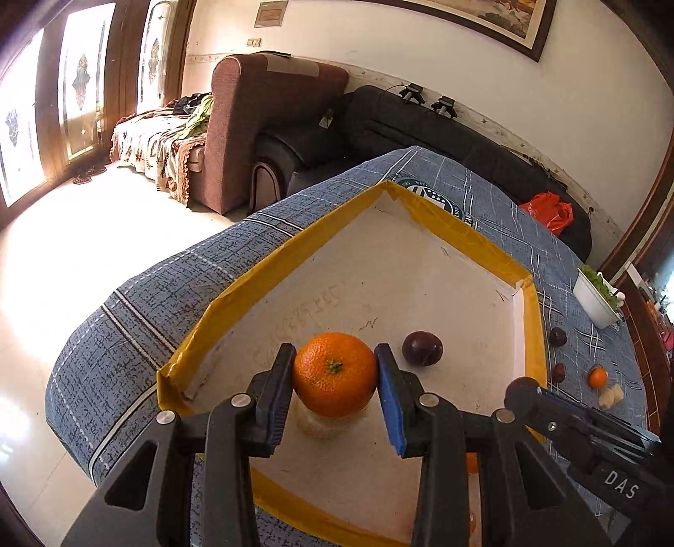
Operator: Say the depth of the spot at column 329, row 394. Give it in cm. Digits only.
Robot: 9.4
Operator: What's the distance from my viewpoint to the spot at column 505, row 112 in cm? Digits only.
Robot: 110.0
Operator: Let me check the distance from the spot at column 542, row 366 to the spot at column 548, row 324. Give it in cm. Digits only.
Robot: 17.1
Operator: How far away from the viewer does the spot at column 548, row 324 sit in cm? Digits only.
Robot: 27.5
Operator: camera to the spot at column 542, row 366 distance pls
Give it in cm. Digits only.
Robot: 16.2
Operator: How far does the camera sit from the spot at column 453, row 91 in cm? Digits only.
Robot: 119.1
